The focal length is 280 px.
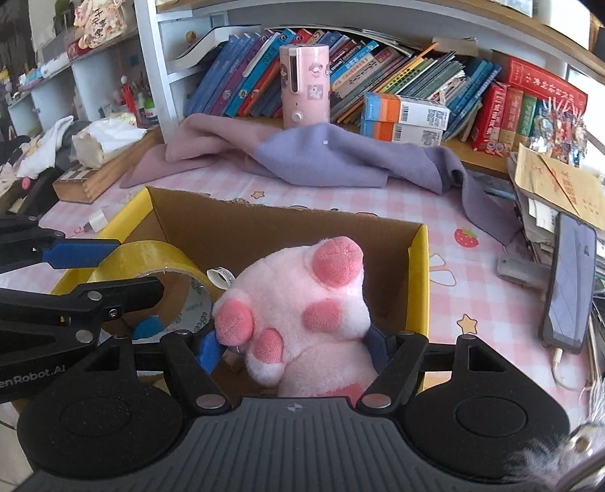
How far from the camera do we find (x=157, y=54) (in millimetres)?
413

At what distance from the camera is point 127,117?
45.4cm

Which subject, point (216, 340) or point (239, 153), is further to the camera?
point (239, 153)

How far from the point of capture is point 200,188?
1.450 ft

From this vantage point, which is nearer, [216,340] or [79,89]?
[216,340]

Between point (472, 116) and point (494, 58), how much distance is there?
157 millimetres

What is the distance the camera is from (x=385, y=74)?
1.372 ft

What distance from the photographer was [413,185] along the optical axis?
1.370 feet

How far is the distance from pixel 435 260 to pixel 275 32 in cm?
48.1

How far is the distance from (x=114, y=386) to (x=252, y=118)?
58.9 centimetres

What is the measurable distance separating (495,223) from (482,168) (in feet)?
0.424

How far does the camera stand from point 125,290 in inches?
4.80

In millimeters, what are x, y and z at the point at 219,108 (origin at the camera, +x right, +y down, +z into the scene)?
(-164, -321, 564)

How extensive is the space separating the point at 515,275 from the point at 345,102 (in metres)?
0.409

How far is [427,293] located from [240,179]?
37.6cm

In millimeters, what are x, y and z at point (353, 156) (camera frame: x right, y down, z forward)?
(92, -143, 403)

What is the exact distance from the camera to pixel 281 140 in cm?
39.9

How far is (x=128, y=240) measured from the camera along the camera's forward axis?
21.9 cm

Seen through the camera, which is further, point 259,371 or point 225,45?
point 225,45

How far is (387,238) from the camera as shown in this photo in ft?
0.629

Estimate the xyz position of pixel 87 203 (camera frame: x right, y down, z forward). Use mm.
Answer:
(-406, -95, 447)

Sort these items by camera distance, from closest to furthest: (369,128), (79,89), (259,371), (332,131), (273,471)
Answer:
(273,471) < (259,371) < (332,131) < (369,128) < (79,89)

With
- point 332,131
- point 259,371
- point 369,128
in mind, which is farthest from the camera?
point 369,128
